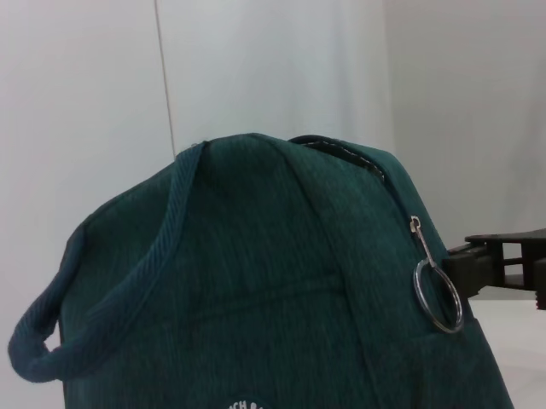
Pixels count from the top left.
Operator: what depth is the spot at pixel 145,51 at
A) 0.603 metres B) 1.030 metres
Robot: A)
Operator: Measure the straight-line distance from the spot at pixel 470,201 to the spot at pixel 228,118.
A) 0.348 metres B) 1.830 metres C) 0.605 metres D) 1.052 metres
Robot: D)
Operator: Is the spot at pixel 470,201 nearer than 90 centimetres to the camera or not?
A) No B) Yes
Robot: A)
